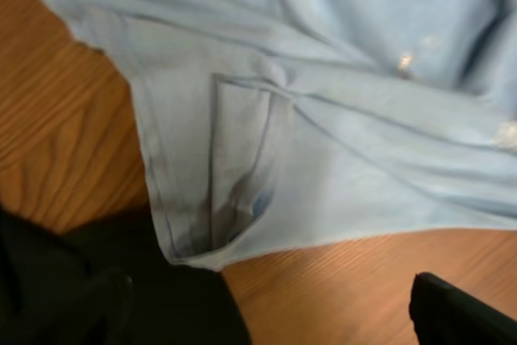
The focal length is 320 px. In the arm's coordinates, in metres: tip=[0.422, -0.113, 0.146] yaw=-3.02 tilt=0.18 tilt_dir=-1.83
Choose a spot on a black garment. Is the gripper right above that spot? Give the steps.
Black garment: at (48, 287)
Spot straight below the gripper: (256, 159)
Error right in the image ≈ -0.156 m
Error up in the image ≈ -0.093 m
Image right, in the arm's axes = (cos(yaw), sin(yaw)) = (cos(-3.02), sin(-3.02)) = (-0.993, -0.121)
Image up, in the arm's axes = (-sin(yaw), cos(yaw)) = (0.121, -0.993)
Move = error right × image right + error up × image up = -0.156 × (-0.993, -0.121) + (-0.093) × (0.121, -0.993) = (0.144, 0.111) m
New position = tip + move = (0.422, -0.113) + (0.144, 0.111) = (0.566, -0.002) m
Length of the move = √(0.144² + 0.111²) = 0.182 m
Lined up (within 0.02 m)? 0.182 ≥ 0.02, so no
